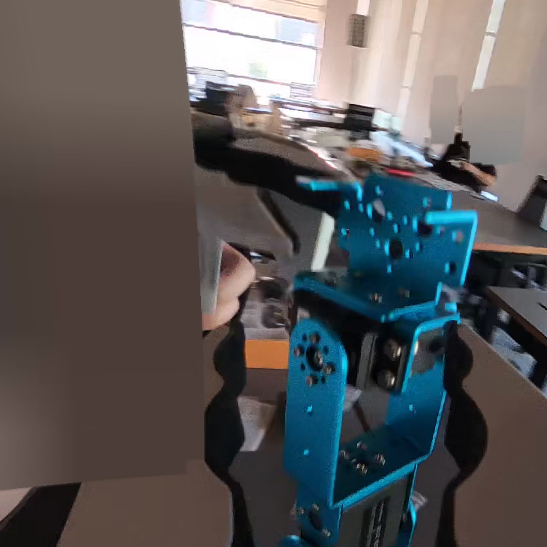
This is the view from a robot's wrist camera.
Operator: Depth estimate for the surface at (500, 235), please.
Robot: 269.9 cm
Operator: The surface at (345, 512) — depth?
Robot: 17.2 cm
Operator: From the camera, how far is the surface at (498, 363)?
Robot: 10.4 cm
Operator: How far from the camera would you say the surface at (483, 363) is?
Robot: 10.5 cm
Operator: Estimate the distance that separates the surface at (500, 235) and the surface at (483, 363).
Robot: 285.5 cm
